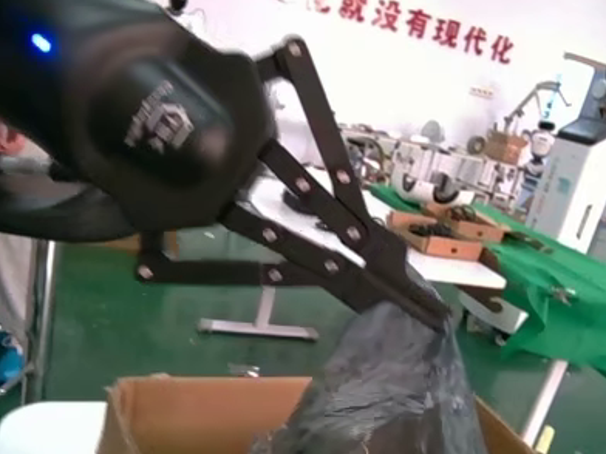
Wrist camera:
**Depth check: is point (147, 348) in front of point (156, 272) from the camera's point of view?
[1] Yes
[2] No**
[2]

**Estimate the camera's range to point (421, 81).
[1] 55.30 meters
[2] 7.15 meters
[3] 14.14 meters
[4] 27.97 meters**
[2]

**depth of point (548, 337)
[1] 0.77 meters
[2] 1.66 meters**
[2]

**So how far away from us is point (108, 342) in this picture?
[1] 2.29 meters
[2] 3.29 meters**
[1]

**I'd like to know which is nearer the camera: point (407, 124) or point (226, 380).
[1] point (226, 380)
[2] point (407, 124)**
[1]

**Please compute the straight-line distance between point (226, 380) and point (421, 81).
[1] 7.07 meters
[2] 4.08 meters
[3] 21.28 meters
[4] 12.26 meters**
[1]

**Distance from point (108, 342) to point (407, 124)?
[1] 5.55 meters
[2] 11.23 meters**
[1]

